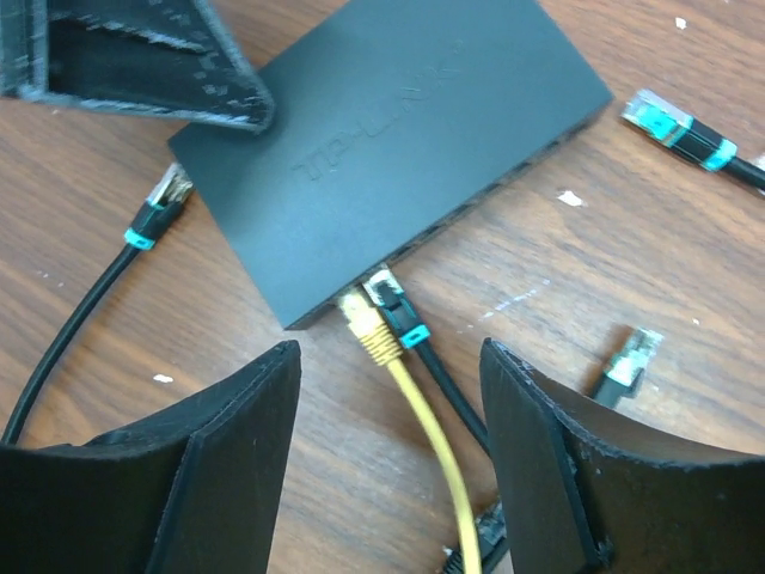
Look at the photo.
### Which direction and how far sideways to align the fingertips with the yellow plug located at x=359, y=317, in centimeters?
Best guess: 1.2 cm left.

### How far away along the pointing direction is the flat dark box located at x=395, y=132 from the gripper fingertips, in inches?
Looks like 3.5 in.

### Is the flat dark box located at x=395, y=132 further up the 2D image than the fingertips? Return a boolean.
True.

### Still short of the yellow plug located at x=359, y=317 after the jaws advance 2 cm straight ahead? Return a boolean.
true

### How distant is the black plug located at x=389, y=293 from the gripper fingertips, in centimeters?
That's about 4.6 cm.

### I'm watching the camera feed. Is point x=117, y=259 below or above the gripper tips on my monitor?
In the photo, point x=117, y=259 is above the gripper tips.

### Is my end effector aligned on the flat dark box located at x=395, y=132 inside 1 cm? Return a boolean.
false

